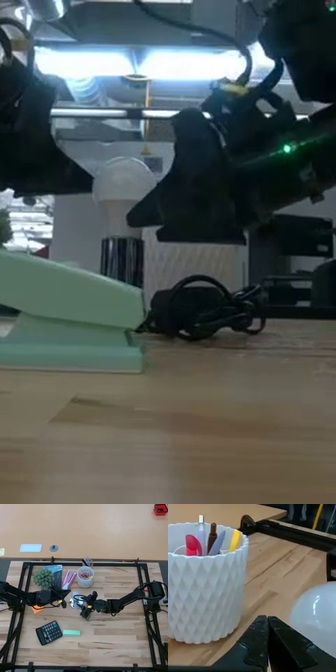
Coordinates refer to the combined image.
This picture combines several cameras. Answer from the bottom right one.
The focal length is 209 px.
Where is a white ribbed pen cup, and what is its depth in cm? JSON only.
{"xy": [197, 579], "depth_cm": 20.8}
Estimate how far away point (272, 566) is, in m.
0.47
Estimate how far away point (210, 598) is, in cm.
22.5
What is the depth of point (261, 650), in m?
0.07
